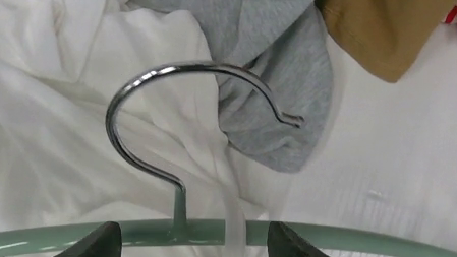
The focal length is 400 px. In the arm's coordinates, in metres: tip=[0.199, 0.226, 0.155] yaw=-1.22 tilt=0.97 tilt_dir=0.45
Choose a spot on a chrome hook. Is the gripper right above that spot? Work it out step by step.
Chrome hook: at (256, 80)
Where the gripper would land: (198, 228)
Offset right in the picture ≈ 0.024 m
Offset up in the picture ≈ 0.092 m
Picture right, in the arm's axes = (cos(yaw), sin(yaw)) = (cos(-1.22), sin(-1.22)) = (0.344, -0.939)
Picture up, in the arm's axes = (-sin(yaw), cos(yaw)) = (0.939, 0.344)
Move = offset right × picture right + offset up × picture up = 0.024 × (0.344, -0.939) + 0.092 × (0.939, 0.344) = (0.095, 0.009) m
New position = tip + move = (0.199, 0.226) + (0.095, 0.009) = (0.294, 0.235) m
Distance to move = √(0.095² + 0.009²) = 0.095 m
Lined up (within 0.02 m)? 0.095 ≥ 0.02, so no
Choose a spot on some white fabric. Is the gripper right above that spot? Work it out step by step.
White fabric: at (35, 60)
Where the gripper would land: (198, 228)
Offset right in the picture ≈ -0.136 m
Offset up in the picture ≈ 0.117 m
Picture right, in the arm's axes = (cos(yaw), sin(yaw)) = (cos(-1.22), sin(-1.22)) = (0.344, -0.939)
Picture up, in the arm's axes = (-sin(yaw), cos(yaw)) = (0.939, 0.344)
Move = offset right × picture right + offset up × picture up = -0.136 × (0.344, -0.939) + 0.117 × (0.939, 0.344) = (0.063, 0.168) m
New position = tip + move = (0.199, 0.226) + (0.063, 0.168) = (0.262, 0.394) m
Distance to move = √(0.063² + 0.168²) = 0.179 m
Lined up (within 0.02 m)? 0.179 ≥ 0.02, so no
